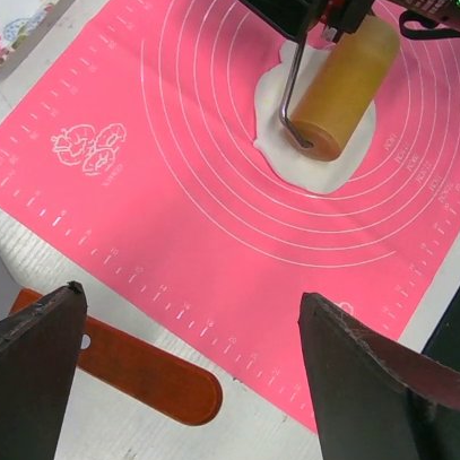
Going by the image alone, is the orange handle on the right or the left of the wooden roller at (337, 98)?
left
in the picture, is the wooden roller down or up relative to the dough?
up
To be at the orange handle, must the dough go farther from the camera or closer to it?
closer
